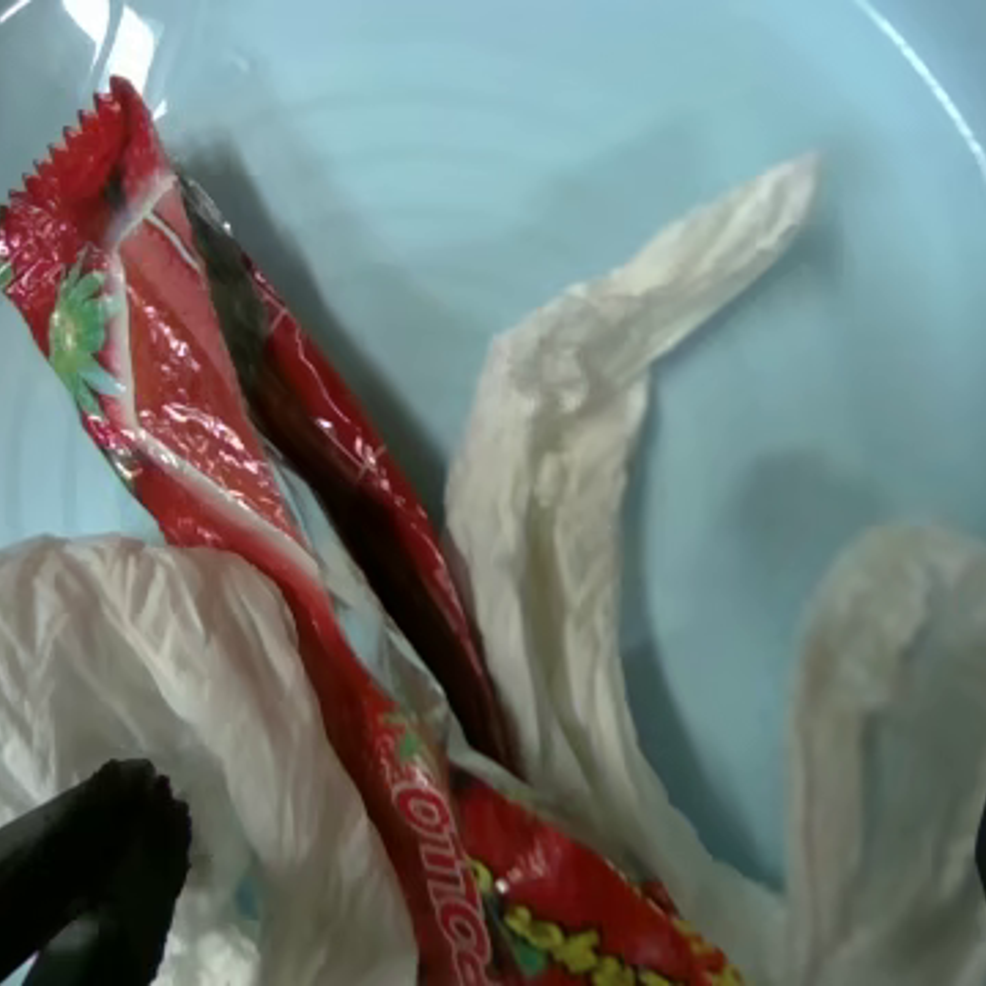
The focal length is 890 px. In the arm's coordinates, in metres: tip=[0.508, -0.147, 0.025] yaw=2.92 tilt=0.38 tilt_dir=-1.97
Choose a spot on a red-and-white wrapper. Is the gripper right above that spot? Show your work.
Red-and-white wrapper: at (225, 521)
Where the gripper would land: (573, 810)
Gap right in the image ~ -0.040 m
Gap up in the image ~ 0.030 m
Image right, in the arm's axes = (cos(yaw), sin(yaw)) = (cos(2.92), sin(2.92)) = (-0.976, 0.220)
Image up, in the arm's axes = (-sin(yaw), cos(yaw)) = (-0.220, -0.976)
Move = gap right * image right + gap up * image up = -0.040 * (-0.976, 0.220) + 0.030 * (-0.220, -0.976) = (0.032, -0.038) m
Goal = tip + move = (0.508, -0.147) + (0.032, -0.038) = (0.540, -0.185) m
Length of the move = sqrt(0.032**2 + (-0.038)**2) = 0.050 m
Lined up (within 0.02 m)? 0.050 >= 0.02, so no
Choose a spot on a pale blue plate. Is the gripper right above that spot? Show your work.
Pale blue plate: at (855, 247)
Where the gripper would land: (573, 810)
Gap right in the image ~ 0.037 m
Gap up in the image ~ 0.064 m
Image right, in the arm's axes = (cos(yaw), sin(yaw)) = (cos(2.92), sin(2.92)) = (-0.976, 0.220)
Image up, in the arm's axes = (-sin(yaw), cos(yaw)) = (-0.220, -0.976)
Move = gap right * image right + gap up * image up = 0.037 * (-0.976, 0.220) + 0.064 * (-0.220, -0.976) = (-0.050, -0.054) m
Goal = tip + move = (0.508, -0.147) + (-0.050, -0.054) = (0.458, -0.201) m
Length of the move = sqrt((-0.050)**2 + (-0.054)**2) = 0.074 m
Lined up (within 0.02 m)? 0.074 >= 0.02, so no
